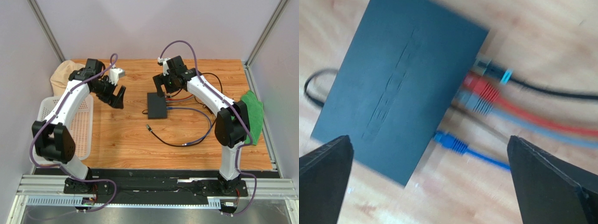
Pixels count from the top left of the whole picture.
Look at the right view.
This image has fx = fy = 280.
fingertip-to-blue plug located at <449, 143> lateral offset: 18 millimetres to the right
forward gap from fingertips along the tool axis to the blue plug located at <449, 143>: 59 millimetres
